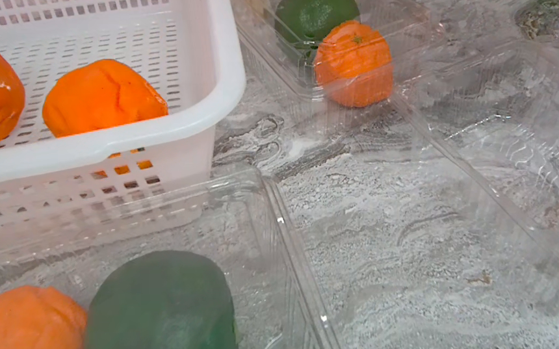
1. Which is closest to the camera between the point at (493, 198) and the point at (455, 329)?
point at (455, 329)
2. Which is closest to the camera between the point at (435, 88) and the point at (271, 232)?
point at (271, 232)
3. Which is closest to the camera between the point at (48, 253) and the point at (463, 12)?
point at (48, 253)
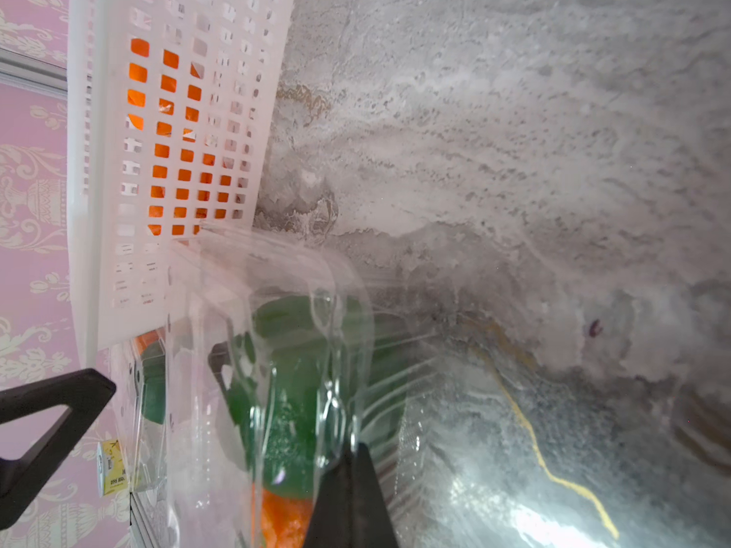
4. Which is closest to the camera between the point at (335, 225) and the point at (511, 110)?
point at (511, 110)
5. Which is closest to the camera between the point at (584, 133) and the point at (428, 486)?
point at (584, 133)
6. Which is closest to the camera between the point at (614, 411) and the point at (478, 392)?
point at (614, 411)
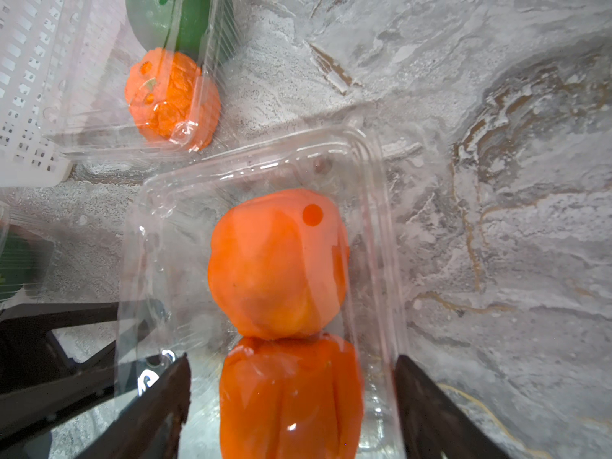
7. Which is closest to the camera between the point at (225, 140) and the point at (575, 163)?
point at (575, 163)
8. Which is closest to the camera between the point at (27, 415) and the point at (52, 295)?
point at (27, 415)
9. Which is closest to the camera between the point at (515, 206) and the point at (292, 109)?
point at (515, 206)
